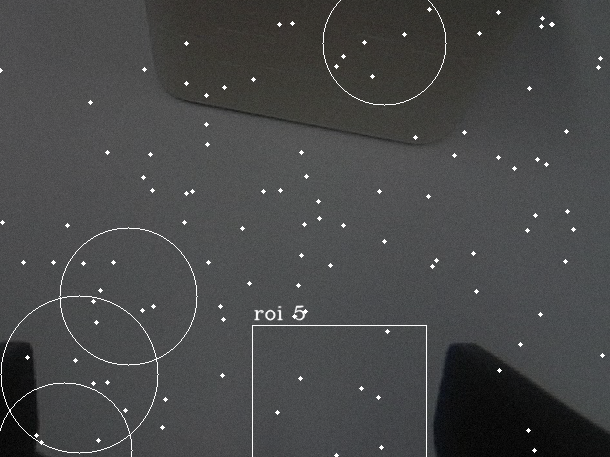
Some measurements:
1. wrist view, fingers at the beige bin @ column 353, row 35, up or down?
Up.
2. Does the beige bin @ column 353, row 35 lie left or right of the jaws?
Right.
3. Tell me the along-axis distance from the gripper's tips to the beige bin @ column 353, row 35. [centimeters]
22.3cm.
